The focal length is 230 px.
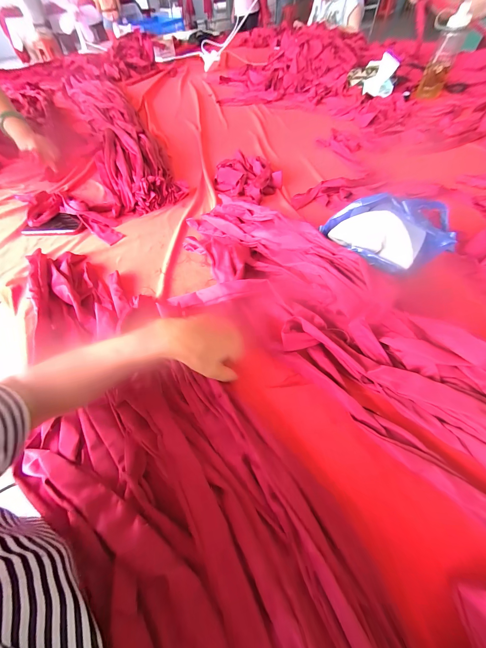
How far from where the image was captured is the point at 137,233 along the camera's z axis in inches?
23.05

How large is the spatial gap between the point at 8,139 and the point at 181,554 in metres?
1.273

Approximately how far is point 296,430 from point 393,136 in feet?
3.589

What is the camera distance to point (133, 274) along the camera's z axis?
20.22 inches

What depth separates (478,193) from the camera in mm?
625

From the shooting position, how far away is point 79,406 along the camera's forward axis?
0.312 meters

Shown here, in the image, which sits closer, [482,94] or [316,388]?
[316,388]

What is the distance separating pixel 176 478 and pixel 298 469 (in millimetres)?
151

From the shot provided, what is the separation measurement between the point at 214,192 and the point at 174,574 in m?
0.782

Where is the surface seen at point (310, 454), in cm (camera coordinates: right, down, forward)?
(8.7, 17.0, 30.5)

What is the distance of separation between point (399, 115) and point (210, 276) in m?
1.071

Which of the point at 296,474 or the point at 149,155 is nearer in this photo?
the point at 296,474

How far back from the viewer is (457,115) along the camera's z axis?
943mm

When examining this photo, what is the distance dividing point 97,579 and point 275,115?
151.5 centimetres

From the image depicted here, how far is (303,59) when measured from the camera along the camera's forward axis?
49.72 inches

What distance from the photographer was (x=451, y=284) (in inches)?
18.28

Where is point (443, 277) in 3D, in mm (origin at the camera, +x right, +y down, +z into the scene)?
(408, -95, 477)

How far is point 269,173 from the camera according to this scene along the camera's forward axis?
654mm

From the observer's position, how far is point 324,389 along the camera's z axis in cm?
35.3

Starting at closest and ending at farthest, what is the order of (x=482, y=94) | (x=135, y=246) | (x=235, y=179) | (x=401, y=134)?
(x=135, y=246)
(x=235, y=179)
(x=401, y=134)
(x=482, y=94)

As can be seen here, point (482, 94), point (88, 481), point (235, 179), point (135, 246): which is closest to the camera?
point (88, 481)

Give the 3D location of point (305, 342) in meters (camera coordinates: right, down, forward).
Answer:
(0.099, 0.030, 0.370)
